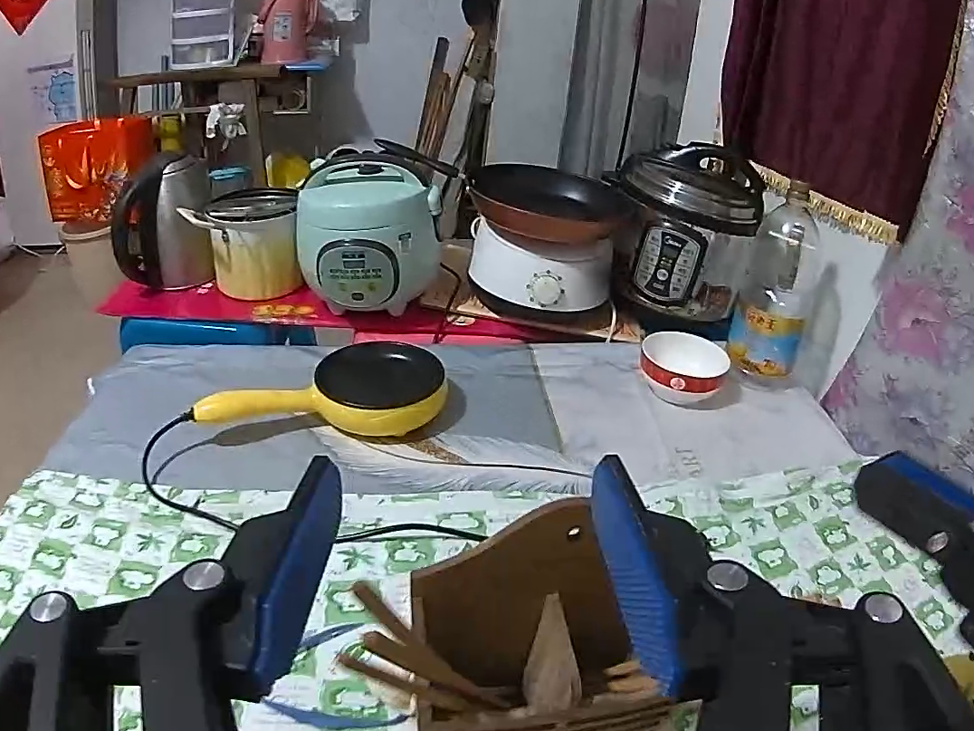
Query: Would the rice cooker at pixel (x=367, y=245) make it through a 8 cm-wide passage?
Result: No.
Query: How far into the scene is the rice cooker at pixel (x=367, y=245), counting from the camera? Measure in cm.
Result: 74 cm, roughly.
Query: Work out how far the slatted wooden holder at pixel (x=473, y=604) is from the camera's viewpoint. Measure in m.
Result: Looks like 0.25 m.
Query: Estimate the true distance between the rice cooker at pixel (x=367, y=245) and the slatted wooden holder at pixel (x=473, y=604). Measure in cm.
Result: Somewhere around 56 cm.
